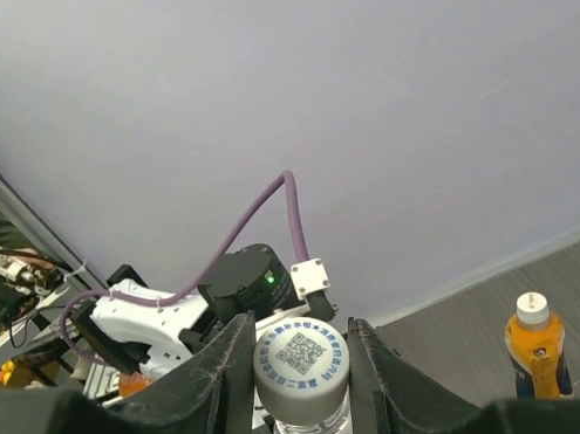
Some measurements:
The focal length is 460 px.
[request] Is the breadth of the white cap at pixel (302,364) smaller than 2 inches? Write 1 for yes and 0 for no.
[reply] 1
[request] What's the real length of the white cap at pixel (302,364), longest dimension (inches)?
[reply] About 1.2 inches.
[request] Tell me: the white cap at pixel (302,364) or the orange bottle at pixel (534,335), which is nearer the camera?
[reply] Pretty sure it's the white cap.
